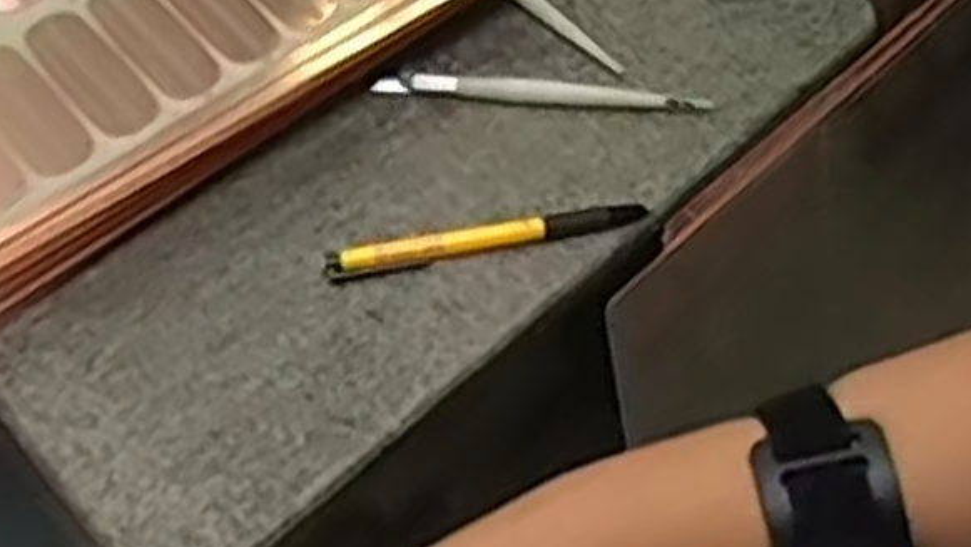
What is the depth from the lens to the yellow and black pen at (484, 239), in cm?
54.6
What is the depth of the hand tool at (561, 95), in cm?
59.1
